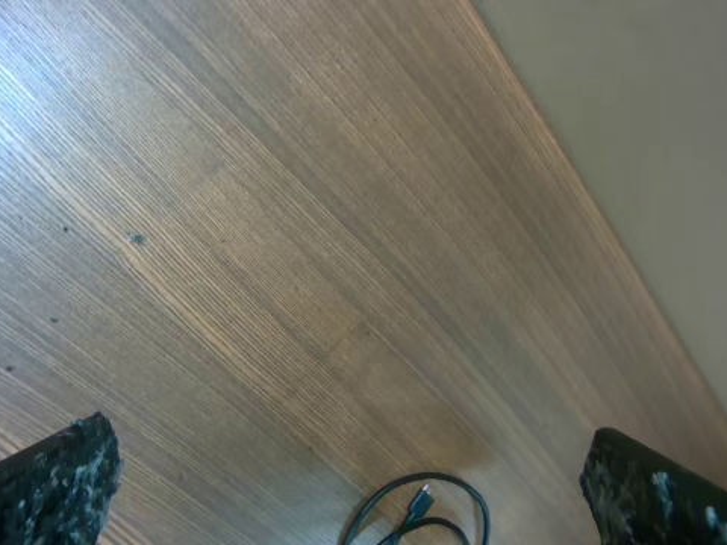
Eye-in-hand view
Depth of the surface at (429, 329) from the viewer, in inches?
17
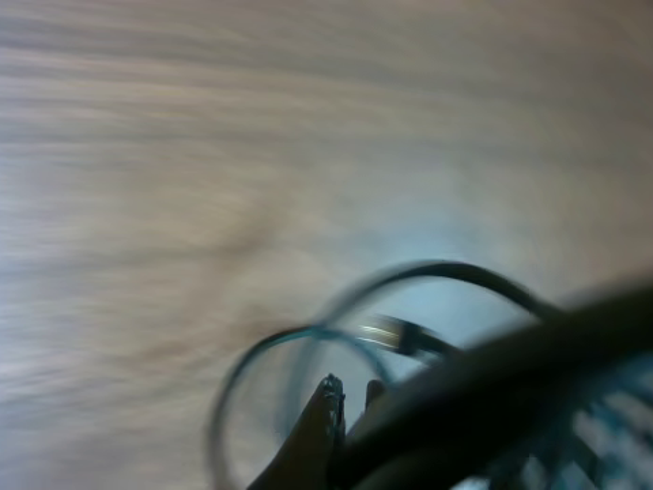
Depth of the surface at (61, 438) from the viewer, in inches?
8
